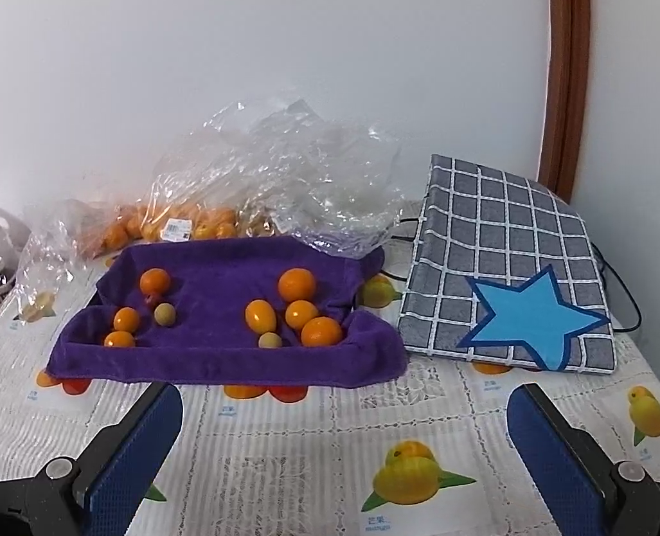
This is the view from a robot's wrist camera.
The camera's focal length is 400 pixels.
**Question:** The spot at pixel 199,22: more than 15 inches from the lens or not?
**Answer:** Yes.

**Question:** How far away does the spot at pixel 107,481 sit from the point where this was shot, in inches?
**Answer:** 2.6

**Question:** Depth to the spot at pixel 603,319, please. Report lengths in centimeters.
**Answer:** 35.4

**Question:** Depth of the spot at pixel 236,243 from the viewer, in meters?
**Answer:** 0.526

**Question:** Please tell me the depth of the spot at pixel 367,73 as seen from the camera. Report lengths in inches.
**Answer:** 22.9

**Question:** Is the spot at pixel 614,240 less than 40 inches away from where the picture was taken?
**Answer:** Yes.

